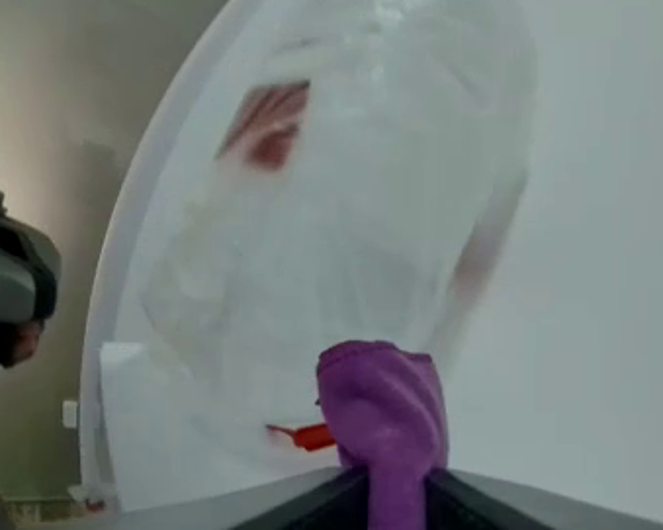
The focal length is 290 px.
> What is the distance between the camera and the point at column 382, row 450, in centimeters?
Looks like 9.0 cm.
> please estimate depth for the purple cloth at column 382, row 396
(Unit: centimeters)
I'd estimate 10.1 cm.
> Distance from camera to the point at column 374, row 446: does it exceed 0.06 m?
Yes.
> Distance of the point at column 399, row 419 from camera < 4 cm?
No.
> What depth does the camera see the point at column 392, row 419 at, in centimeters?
The camera is 9.6 cm from the point at column 392, row 419.
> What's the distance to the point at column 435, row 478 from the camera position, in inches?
Around 3.1 in.
